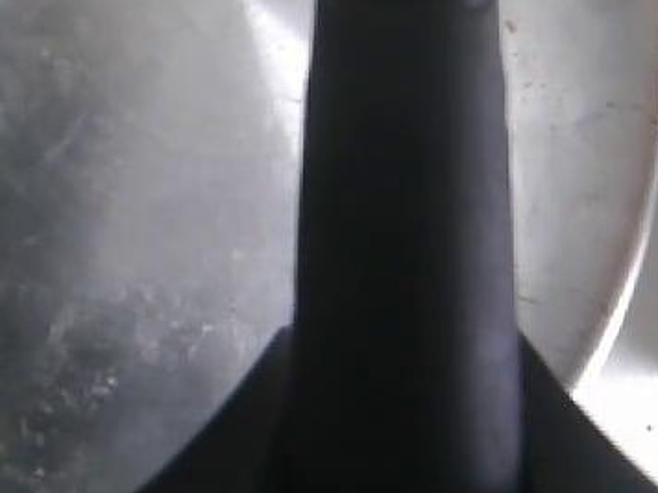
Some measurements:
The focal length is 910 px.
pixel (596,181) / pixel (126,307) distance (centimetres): 10.1
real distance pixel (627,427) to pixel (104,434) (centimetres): 12.7
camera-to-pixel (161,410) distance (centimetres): 14.6
